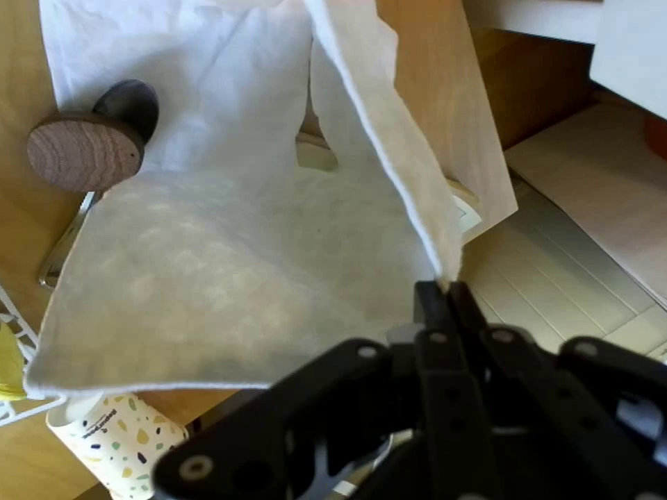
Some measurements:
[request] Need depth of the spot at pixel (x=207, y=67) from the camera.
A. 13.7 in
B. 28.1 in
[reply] A.
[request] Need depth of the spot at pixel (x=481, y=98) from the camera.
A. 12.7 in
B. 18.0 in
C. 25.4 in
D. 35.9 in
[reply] B.
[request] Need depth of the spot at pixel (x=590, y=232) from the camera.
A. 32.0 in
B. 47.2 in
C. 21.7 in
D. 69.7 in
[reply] B.
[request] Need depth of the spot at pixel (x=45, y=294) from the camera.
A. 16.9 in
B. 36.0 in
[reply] A.
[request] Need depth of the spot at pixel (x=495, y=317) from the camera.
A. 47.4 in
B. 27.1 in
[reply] A.
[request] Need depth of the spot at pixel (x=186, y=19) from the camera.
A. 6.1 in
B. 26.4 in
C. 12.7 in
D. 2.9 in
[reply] C.
